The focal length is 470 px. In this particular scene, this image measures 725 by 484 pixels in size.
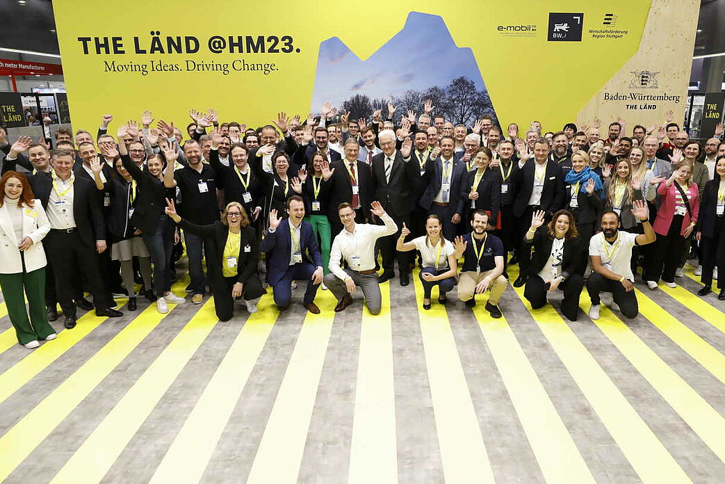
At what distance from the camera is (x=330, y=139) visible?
23.3 feet

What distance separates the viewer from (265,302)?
19.1ft

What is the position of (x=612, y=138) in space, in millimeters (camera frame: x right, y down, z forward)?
(4345, -1812, 7797)

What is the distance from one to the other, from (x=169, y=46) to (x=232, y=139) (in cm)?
412

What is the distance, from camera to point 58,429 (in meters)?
3.69

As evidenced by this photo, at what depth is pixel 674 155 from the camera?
628 cm

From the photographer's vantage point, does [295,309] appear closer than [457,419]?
No

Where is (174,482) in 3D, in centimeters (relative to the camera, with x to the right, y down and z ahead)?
(-120, 153, 313)

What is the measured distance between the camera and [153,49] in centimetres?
971

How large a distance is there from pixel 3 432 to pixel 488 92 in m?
9.39

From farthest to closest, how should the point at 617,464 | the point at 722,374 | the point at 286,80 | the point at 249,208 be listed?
the point at 286,80
the point at 249,208
the point at 722,374
the point at 617,464

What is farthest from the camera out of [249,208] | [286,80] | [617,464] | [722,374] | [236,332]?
[286,80]

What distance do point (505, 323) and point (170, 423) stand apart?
3382 millimetres

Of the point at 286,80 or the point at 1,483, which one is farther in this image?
the point at 286,80

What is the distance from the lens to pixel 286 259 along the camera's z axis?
553cm

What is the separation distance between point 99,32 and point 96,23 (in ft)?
0.52

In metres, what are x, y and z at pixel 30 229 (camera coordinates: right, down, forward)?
(-3.09, -0.12, 4.54)

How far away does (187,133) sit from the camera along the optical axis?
33.1ft

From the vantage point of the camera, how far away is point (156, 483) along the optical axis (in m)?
3.12

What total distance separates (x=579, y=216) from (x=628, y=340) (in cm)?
168

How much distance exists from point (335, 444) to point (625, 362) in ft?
9.19

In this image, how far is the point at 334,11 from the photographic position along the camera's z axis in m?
9.49

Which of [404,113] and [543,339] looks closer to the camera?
[543,339]
